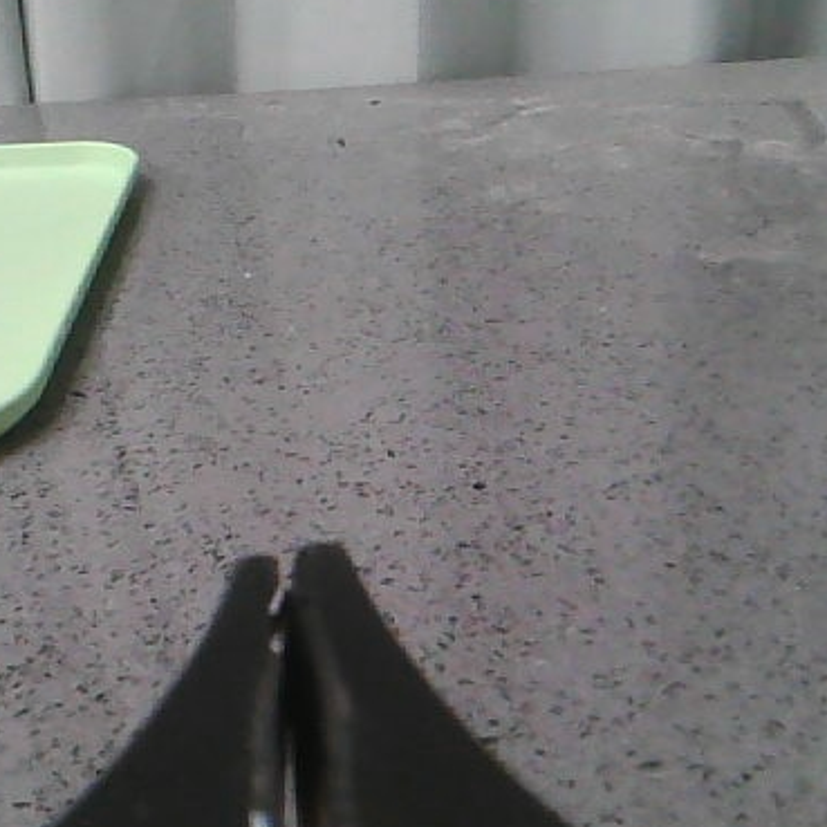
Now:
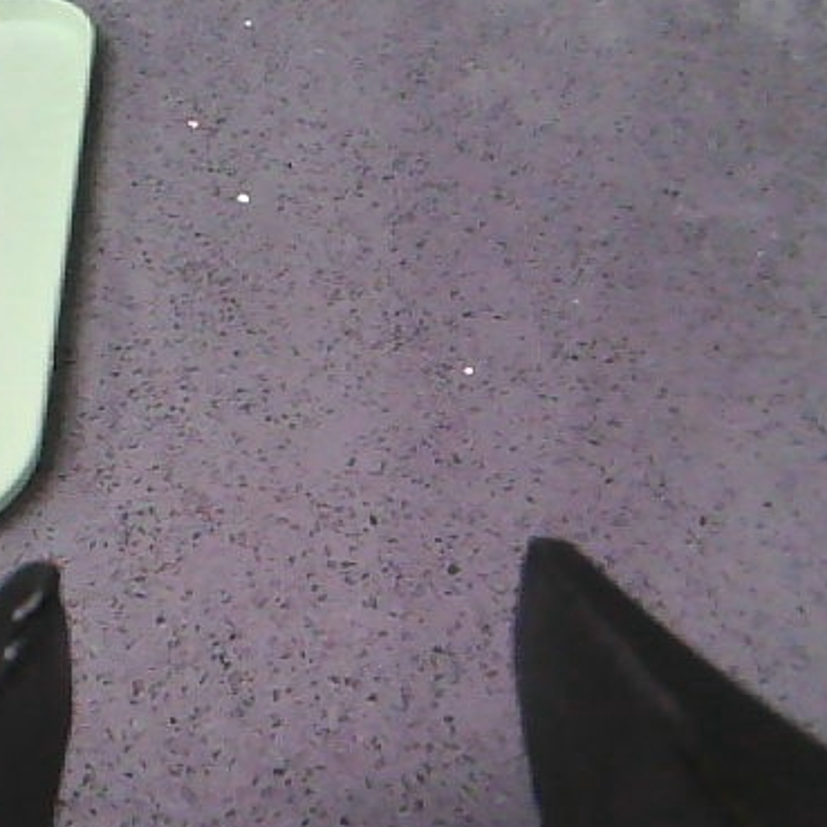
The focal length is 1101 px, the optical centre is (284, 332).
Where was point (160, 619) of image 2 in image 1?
[149, 525]
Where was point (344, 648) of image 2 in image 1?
[355, 544]
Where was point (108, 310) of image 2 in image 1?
[126, 325]
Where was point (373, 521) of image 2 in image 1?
[390, 453]
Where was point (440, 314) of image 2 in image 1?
[463, 321]
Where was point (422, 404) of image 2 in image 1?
[444, 376]
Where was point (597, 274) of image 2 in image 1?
[623, 294]
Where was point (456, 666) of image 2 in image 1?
[484, 557]
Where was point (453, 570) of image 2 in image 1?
[480, 486]
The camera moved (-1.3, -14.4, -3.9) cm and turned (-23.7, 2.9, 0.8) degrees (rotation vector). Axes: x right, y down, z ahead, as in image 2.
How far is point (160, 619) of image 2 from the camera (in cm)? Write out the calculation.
Match in image 1: (149, 525)
Lens distortion: small
Without the rotation = (149, 525) rotated by (23.7, -2.9, -0.8) degrees = (88, 64)
Parallax in y = 64 - 619 = -555 px
Pixels from centre = 64 - 332 = -268 px
Depth = (focal length * move down - pixels from centre * move ahead) / parallax = (1101 * (-14.4) - (-268) * (-3.9)) / (-555) = (-15854.4 - 1045.2) / (-555) = -16899.6 / (-555) = 30.4 cm
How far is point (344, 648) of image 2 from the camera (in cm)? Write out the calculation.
Match in image 1: (355, 544)
Lens distortion: small
Without the rotation = (355, 544) rotated by (23.7, -2.9, -0.8) degrees = (298, 81)
Parallax in y = 81 - 648 = -567 px
Pixels from centre = 81 - 332 = -251 px
Depth = (focal length * move down - pixels from centre * move ahead) / parallax = (1101 * (-14.4) - (-251) * (-3.9)) / (-567) = (-15854.4 - 978.9) / (-567) = -16833.3 / (-567) = 29.7 cm
